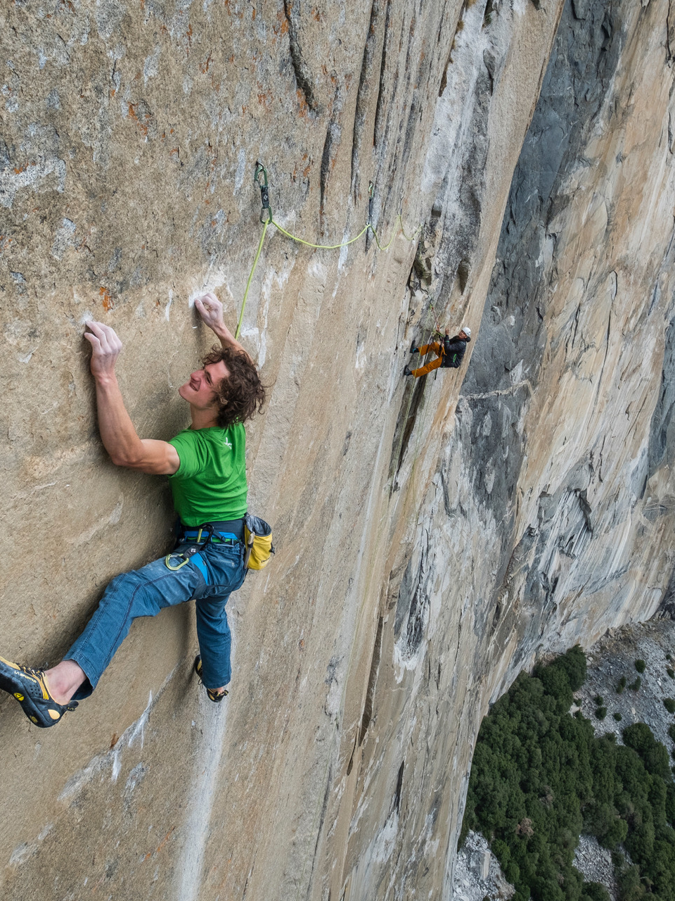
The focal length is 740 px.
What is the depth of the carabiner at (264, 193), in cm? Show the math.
Edges: (258, 161), (267, 224)
Actual size ≈ 25.7 cm
Apparent size = √((267 - 258)² + (224 - 161)²) = 64 px
Distance = focal length · actual size / apparent size = 740 · 25.7 / 64 = 297.2 cm
